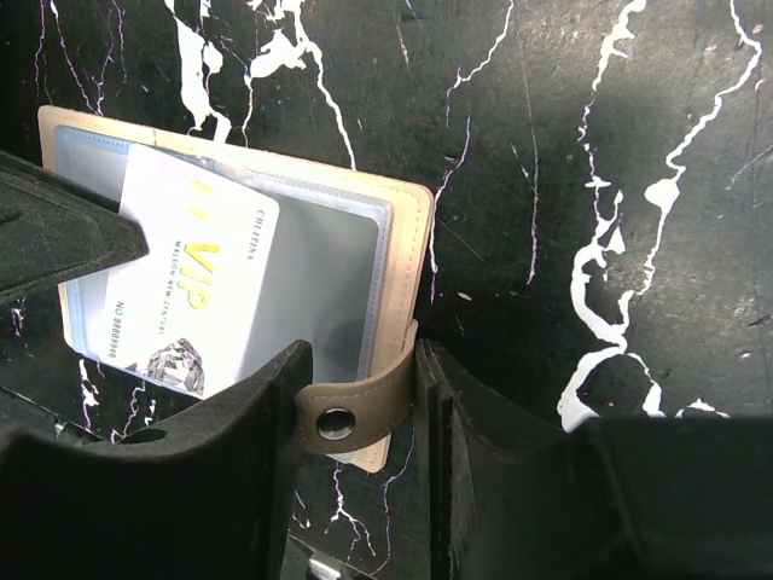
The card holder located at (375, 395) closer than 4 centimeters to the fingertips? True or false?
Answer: true
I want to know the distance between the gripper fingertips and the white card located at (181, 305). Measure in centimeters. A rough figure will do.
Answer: 7 centimeters away.
